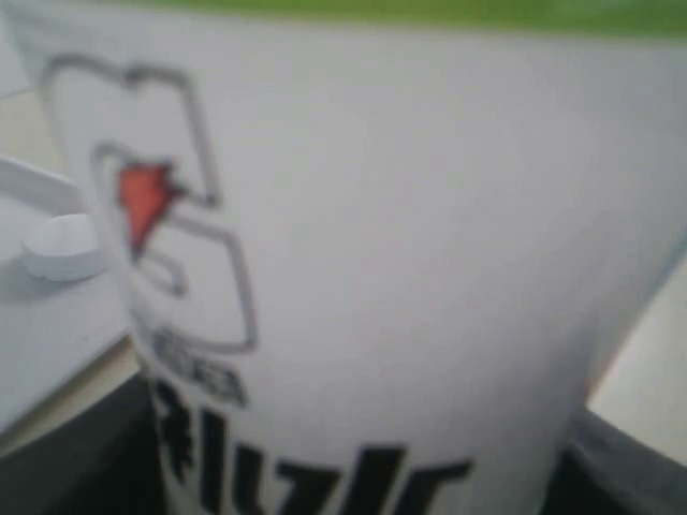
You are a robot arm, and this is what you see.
the depth at the tray at 43,334? [cm]
21.9 cm.
Is the spot at 52,164 nearer to the point the photo was taken from than the cap at 63,247? (Y/N)
N.
The spot at 34,381 or the spot at 29,129: which one is farther away from the camera?
The spot at 29,129.
How far from the camera would you say the spot at 58,304 is? [cm]
23.4 cm.
Give the depth of the spot at 23,100 relative to the camera. [cm]
43.8 cm.
